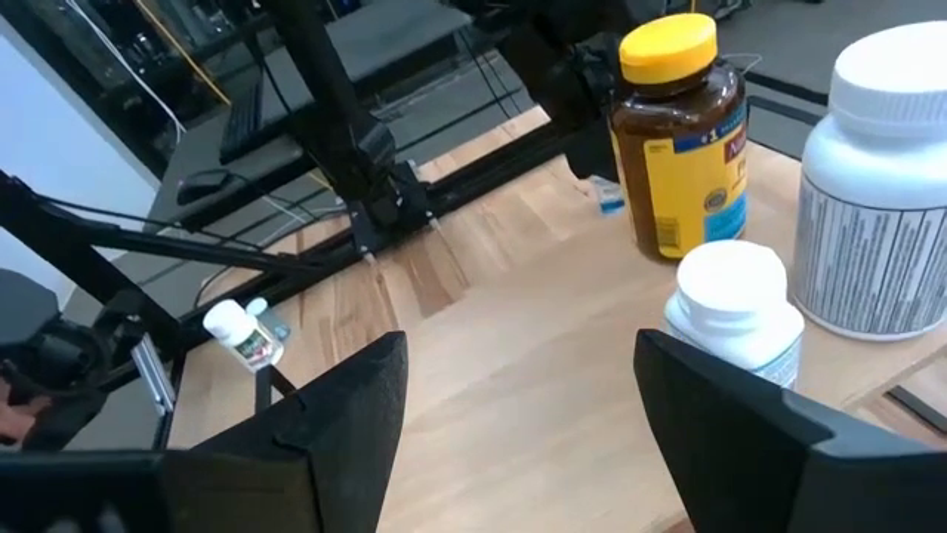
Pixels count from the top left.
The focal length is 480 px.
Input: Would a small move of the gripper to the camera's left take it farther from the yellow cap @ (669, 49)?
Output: yes
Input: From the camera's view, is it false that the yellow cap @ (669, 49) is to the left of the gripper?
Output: yes
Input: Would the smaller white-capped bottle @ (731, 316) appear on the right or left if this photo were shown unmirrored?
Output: right
